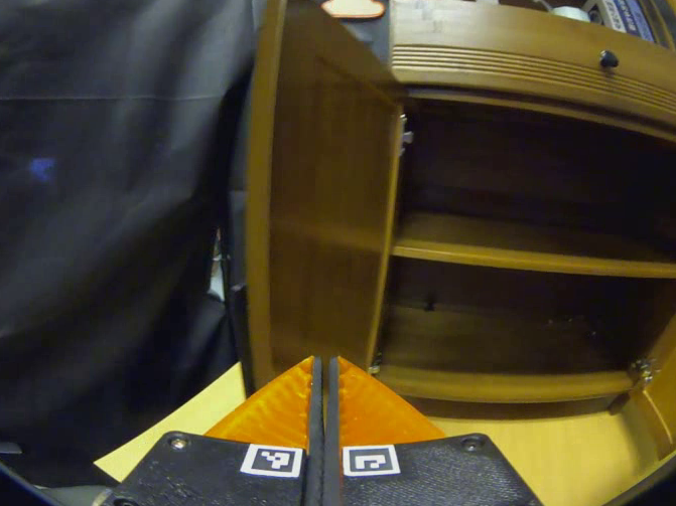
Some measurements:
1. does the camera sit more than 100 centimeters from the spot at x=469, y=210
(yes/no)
no
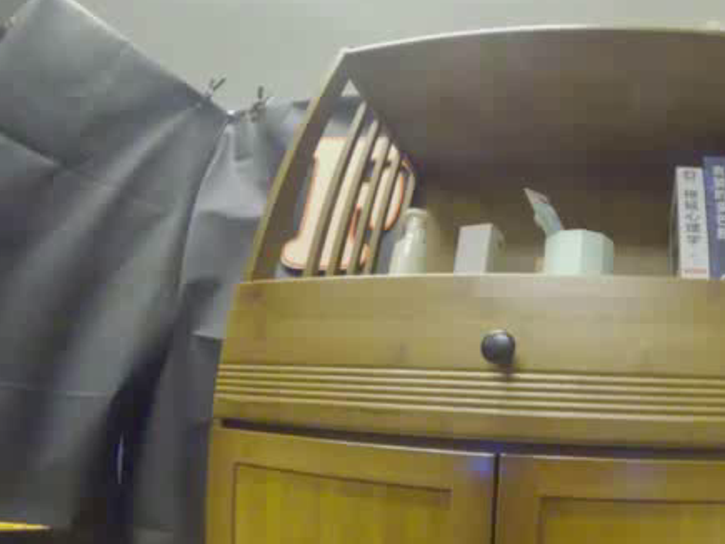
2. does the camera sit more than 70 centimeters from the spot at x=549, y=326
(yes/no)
no
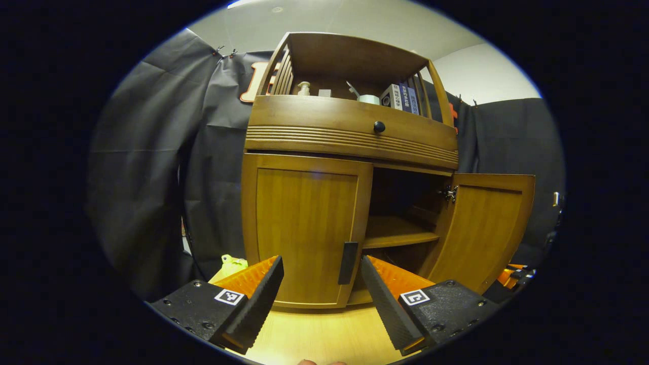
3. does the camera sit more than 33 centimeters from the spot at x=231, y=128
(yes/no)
yes
